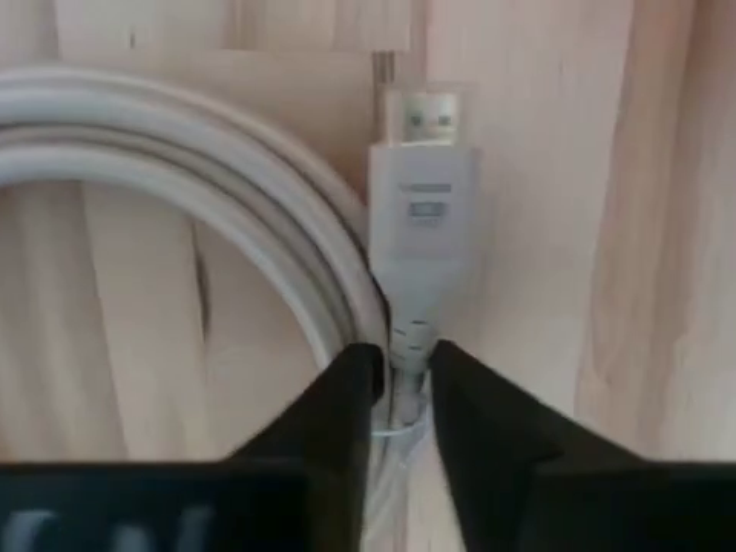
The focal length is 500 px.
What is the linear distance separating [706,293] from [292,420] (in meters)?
0.094

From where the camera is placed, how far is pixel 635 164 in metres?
0.096

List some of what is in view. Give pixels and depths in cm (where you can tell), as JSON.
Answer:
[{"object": "white plug", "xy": [423, 192], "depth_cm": 9.1}, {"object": "coiled white USB cable", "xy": [124, 200]}]

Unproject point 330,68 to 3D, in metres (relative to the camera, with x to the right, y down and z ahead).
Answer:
(-0.006, -0.035, 0.083)

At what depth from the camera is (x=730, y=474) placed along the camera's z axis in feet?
0.118

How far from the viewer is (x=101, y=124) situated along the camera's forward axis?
83 millimetres

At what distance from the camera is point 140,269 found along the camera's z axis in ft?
0.320

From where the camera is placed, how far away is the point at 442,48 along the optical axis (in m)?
0.084

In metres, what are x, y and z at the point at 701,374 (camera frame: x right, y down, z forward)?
(0.077, 0.023, 0.115)

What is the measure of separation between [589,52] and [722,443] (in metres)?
0.102

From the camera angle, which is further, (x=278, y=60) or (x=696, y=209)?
(x=696, y=209)

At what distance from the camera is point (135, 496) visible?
0.035m

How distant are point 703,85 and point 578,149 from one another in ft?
0.084

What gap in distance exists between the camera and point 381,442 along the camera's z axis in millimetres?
109

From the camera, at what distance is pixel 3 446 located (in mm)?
100
